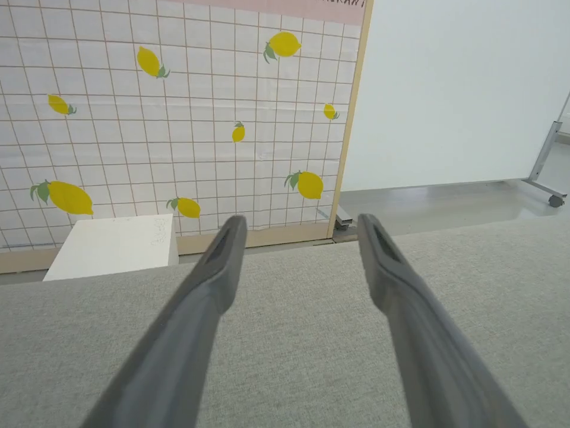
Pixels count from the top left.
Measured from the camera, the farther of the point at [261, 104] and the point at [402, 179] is the point at [402, 179].
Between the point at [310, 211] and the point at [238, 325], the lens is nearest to the point at [238, 325].
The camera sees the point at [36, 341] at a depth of 205 millimeters.
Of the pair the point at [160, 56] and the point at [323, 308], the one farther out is the point at [160, 56].
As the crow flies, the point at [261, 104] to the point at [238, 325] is 574 millimeters.
